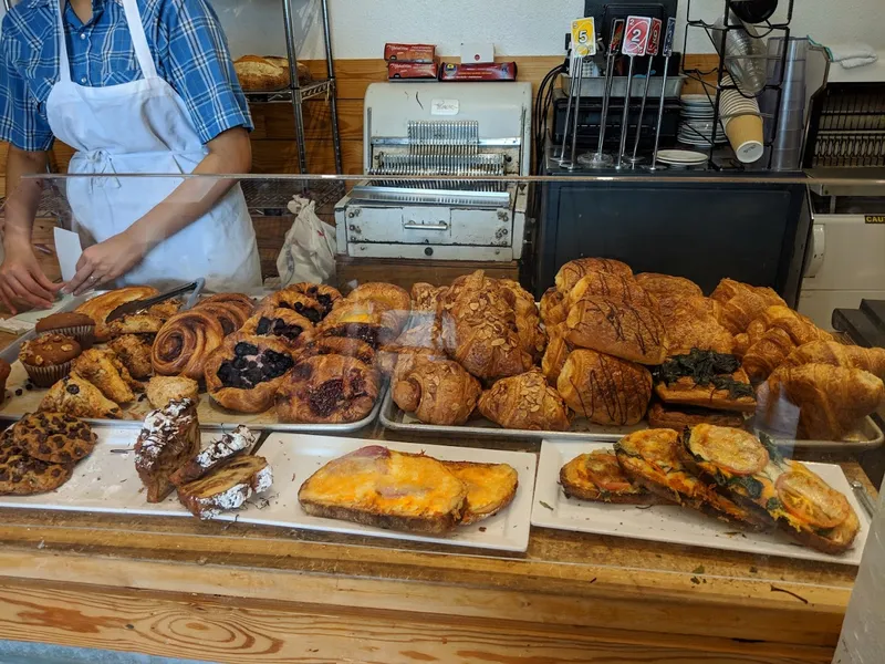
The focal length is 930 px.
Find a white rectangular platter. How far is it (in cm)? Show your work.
Pixel: (668, 514)
Edges: (535, 494), (864, 540)
Span in the image = √((864 - 535)² + (540 - 494)²) = 332 px
True span ≈ 34.2 cm
Distance = focal length × true span / span in the image = 930 × 34.2 / 332 = 95.8 cm
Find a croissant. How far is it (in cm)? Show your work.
Pixel: (605, 387)
Edges: (560, 372), (647, 403)
Span in the image = √((647 - 560)² + (403 - 372)²) = 92 px
True span ≈ 10.5 cm
Distance = focal length × true span / span in the image = 930 × 10.5 / 92 = 106.1 cm
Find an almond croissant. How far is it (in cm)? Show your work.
Pixel: (524, 404)
Edges: (480, 396), (568, 412)
Span in the image = √((568 - 480)² + (412 - 396)²) = 89 px
True span ≈ 10.2 cm
Distance = focal length × true span / span in the image = 930 × 10.2 / 89 = 106.6 cm
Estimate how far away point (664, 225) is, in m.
1.225
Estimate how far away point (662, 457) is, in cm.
99.0
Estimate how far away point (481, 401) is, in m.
1.086
